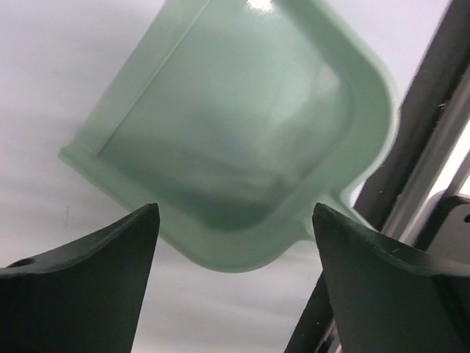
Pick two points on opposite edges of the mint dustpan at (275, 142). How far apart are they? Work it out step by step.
Physical size: about 13.5 cm
Endpoints: (137, 45), (352, 196)
Size in pixels = sqrt((352 - 137)^2 + (196 - 45)^2) = 263 px
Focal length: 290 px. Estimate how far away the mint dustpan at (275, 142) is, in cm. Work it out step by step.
Distance from the camera = focal length * physical size / size in pixels = 290 * 13.5 / 263 = 14.9 cm
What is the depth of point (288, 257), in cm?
19.7
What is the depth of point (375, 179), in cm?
18.1
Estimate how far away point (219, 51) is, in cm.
14.4
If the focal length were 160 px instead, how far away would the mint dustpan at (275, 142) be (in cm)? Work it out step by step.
Distance from the camera = focal length * physical size / size in pixels = 160 * 13.5 / 263 = 8.2 cm
